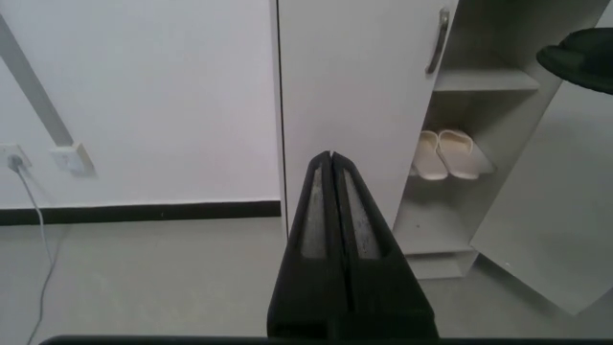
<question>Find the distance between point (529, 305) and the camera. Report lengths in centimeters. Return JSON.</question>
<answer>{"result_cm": 81.5}</answer>
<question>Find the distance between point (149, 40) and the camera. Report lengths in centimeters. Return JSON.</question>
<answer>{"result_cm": 64.6}</answer>
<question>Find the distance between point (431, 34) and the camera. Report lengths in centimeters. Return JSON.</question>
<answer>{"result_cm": 41.8}</answer>
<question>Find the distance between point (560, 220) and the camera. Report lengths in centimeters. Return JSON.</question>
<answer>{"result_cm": 58.5}</answer>
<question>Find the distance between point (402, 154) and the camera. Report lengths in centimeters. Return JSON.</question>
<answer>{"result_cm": 55.0}</answer>
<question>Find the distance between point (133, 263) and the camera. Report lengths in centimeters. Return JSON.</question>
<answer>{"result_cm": 87.2}</answer>
